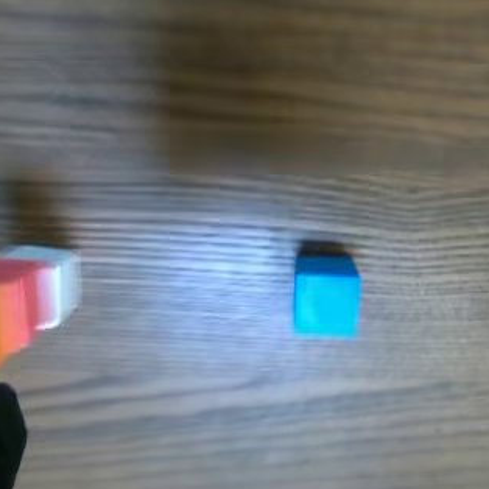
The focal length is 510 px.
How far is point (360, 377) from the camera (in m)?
0.24
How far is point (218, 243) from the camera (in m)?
0.23
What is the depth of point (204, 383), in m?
0.24
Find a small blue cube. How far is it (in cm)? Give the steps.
Pixel: (326, 277)
Edges: (295, 296), (358, 296)
Apparent size = 358 - 295 = 63 px
True size ~ 2.5 cm
Depth = focal length * true size / apparent size = 510 * 2.5 / 63 = 20.2 cm
